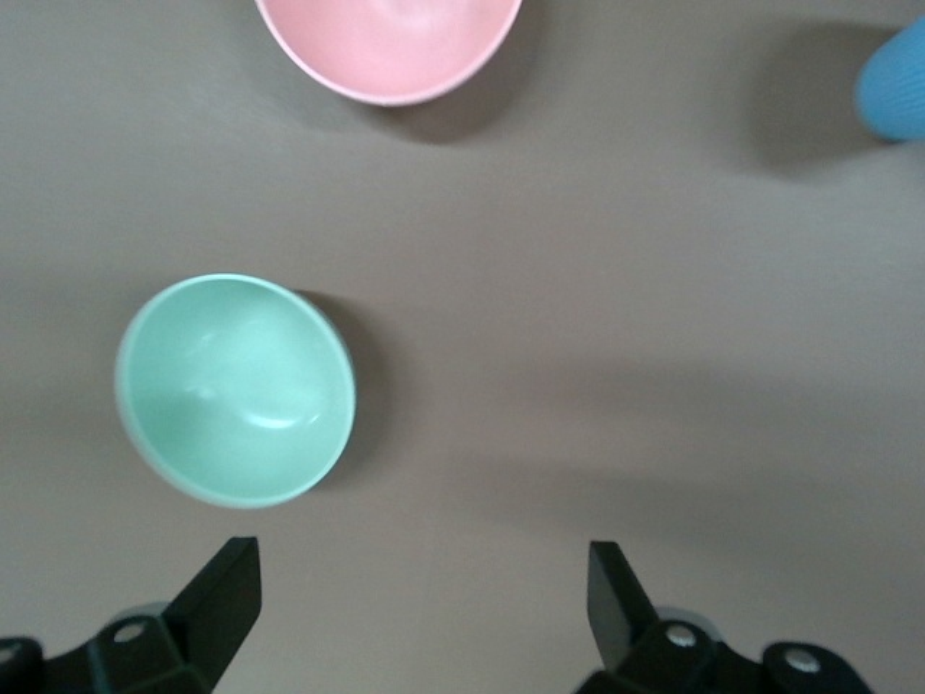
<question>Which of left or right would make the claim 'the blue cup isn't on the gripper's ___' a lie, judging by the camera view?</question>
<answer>right</answer>
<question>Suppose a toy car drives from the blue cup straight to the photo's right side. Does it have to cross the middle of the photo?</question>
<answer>no</answer>
